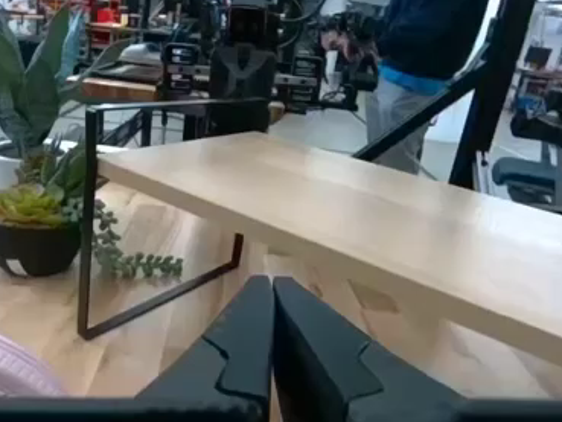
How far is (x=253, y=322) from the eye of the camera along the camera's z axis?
0.08 metres

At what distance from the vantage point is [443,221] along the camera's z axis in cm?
32.2

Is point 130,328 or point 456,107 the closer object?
point 130,328

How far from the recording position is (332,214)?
0.30 m

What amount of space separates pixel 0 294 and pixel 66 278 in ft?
0.20

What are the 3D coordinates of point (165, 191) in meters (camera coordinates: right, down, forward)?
(-0.072, -0.012, 0.303)

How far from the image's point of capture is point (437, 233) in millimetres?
298

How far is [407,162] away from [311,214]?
564 millimetres

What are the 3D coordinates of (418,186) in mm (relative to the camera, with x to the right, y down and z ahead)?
(105, -19, 394)

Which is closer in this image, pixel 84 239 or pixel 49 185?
pixel 84 239

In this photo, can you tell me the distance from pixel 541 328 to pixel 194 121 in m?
0.29

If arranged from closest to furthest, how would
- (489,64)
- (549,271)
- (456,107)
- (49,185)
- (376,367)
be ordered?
(376,367) → (549,271) → (49,185) → (489,64) → (456,107)

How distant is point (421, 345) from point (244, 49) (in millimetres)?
355

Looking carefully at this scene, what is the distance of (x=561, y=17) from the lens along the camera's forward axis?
334.3 cm

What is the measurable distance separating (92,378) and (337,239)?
213mm

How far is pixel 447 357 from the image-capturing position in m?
0.45

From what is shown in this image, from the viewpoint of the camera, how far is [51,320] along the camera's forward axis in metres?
0.40

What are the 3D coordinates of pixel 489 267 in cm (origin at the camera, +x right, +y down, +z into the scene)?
(10.7, 2.9, 26.3)

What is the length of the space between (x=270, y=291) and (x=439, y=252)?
7.72 inches

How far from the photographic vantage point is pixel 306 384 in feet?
0.25

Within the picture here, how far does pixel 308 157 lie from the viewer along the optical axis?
429 millimetres

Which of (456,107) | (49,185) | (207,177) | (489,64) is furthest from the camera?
(456,107)

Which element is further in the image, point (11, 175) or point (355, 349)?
point (11, 175)
